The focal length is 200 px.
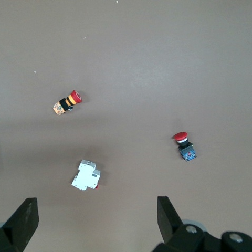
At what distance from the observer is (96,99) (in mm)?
578

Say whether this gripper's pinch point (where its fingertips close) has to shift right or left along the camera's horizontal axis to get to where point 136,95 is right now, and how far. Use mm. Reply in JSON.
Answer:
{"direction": "right", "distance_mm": 53}

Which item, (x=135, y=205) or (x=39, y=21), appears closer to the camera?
(x=39, y=21)

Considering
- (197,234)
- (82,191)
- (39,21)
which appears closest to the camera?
(197,234)

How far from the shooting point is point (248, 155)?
24.95 inches

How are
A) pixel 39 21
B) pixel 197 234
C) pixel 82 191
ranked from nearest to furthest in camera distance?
1. pixel 197 234
2. pixel 39 21
3. pixel 82 191

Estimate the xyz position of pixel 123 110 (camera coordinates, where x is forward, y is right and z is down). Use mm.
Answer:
(588, -9, -46)

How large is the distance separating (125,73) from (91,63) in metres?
0.097

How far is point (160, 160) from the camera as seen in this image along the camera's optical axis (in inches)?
24.39

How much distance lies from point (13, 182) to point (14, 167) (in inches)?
1.90

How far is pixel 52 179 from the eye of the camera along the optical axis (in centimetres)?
60.6

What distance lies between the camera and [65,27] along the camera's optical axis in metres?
0.541

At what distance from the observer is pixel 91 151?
1.971ft

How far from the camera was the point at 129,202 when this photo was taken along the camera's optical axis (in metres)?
0.635

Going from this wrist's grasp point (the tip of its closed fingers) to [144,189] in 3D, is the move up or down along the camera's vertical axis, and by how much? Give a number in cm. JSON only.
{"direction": "down", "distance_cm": 13.6}

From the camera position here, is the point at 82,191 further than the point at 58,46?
Yes

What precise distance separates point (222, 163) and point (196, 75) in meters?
0.274

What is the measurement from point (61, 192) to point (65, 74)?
1.162 feet

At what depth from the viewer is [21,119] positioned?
57.2 centimetres

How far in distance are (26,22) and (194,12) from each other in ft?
1.491

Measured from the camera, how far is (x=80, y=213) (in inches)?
24.78

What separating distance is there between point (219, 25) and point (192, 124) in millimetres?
279

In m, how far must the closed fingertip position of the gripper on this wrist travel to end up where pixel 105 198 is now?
0.496

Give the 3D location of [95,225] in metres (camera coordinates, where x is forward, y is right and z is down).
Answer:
(0.640, -0.097, 0.320)

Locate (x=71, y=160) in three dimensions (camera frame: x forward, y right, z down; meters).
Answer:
(0.601, -0.164, 0.105)

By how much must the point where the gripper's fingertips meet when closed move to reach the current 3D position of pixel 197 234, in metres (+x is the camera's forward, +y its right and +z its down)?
(-0.060, 0.058, -0.007)
